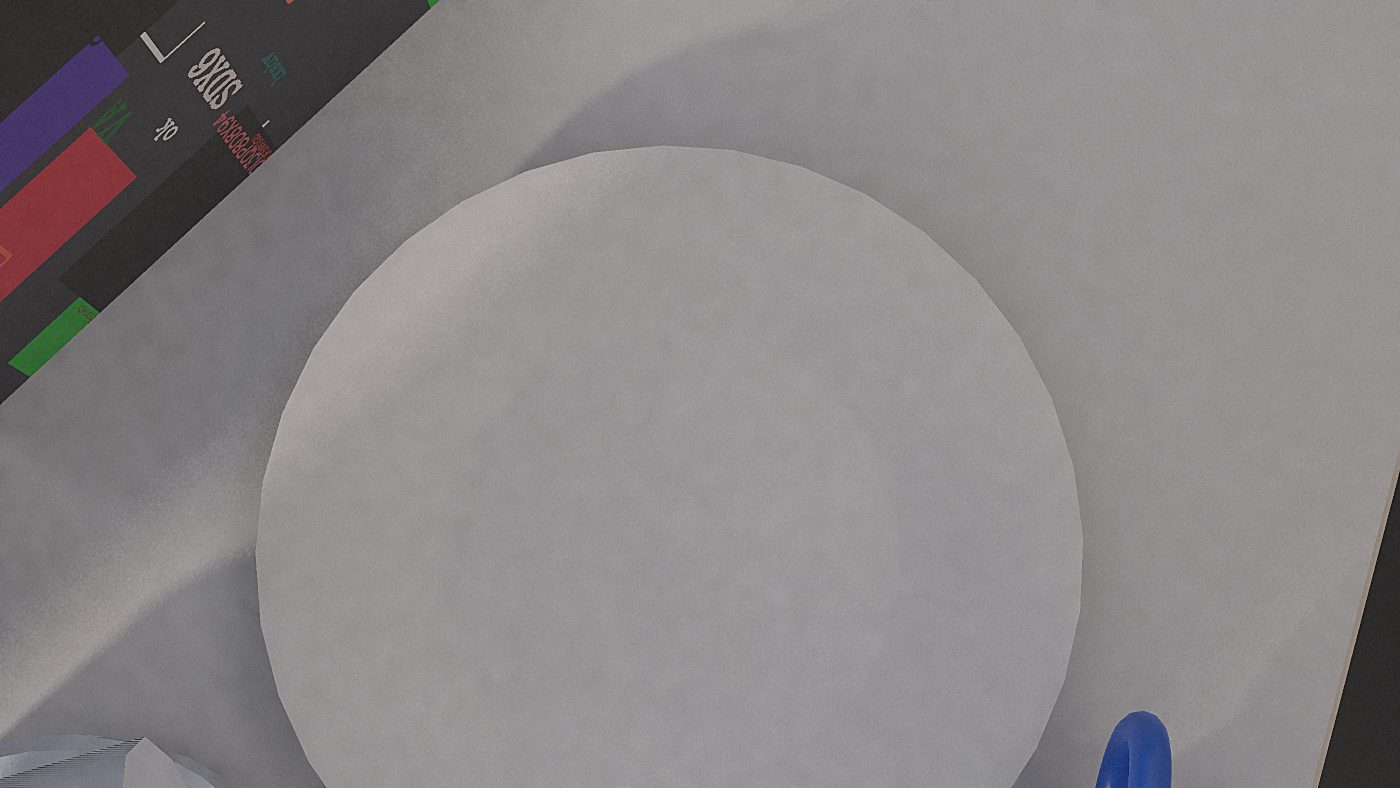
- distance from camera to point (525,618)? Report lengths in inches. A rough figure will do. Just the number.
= 24
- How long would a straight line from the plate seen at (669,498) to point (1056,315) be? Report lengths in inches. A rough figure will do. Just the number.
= 5
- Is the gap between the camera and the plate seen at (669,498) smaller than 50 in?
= yes
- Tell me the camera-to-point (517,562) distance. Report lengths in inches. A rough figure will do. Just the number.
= 24
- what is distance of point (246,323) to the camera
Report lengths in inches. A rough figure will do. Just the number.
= 25
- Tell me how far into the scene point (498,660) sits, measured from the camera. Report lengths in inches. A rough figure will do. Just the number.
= 24
